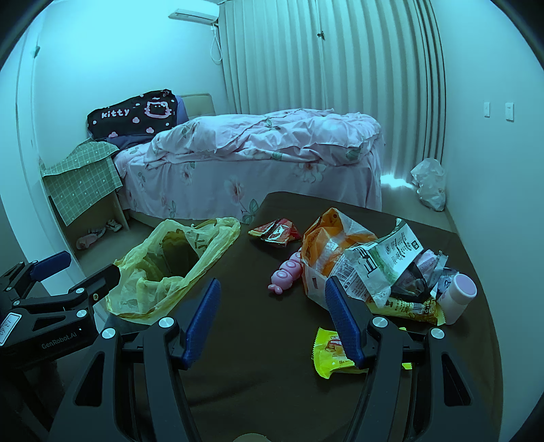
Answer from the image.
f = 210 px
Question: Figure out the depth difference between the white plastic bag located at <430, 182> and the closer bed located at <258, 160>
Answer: 66.5 centimeters.

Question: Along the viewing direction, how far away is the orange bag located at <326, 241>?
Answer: 30.8 centimeters.

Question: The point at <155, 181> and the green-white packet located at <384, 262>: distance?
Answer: 124.9 centimeters.

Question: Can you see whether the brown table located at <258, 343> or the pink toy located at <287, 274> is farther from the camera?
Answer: The pink toy.

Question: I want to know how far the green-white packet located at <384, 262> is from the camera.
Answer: 23.7 centimeters.

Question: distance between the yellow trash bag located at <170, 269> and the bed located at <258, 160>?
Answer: 44.9 centimeters.

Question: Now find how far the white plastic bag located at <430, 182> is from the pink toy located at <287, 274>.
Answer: 172.8 centimeters.

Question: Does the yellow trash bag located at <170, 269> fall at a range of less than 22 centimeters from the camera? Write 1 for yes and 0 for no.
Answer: 0

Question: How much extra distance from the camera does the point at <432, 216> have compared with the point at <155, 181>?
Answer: 26.0 centimeters.

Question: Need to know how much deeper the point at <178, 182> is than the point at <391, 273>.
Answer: 75.1 centimeters.

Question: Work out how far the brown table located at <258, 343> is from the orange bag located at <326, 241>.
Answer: 17.4 centimeters.

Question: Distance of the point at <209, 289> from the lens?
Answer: 10.6 centimeters.

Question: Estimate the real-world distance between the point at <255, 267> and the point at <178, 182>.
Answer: 83.9 centimeters.

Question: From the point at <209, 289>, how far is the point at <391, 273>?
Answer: 22.2 centimeters.

